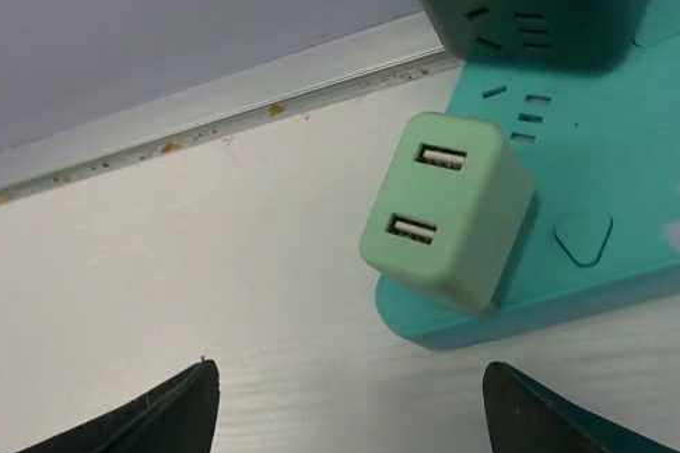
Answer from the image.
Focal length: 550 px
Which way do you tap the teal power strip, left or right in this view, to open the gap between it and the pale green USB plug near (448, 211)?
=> right
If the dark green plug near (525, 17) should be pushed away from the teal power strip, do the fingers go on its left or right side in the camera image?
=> right
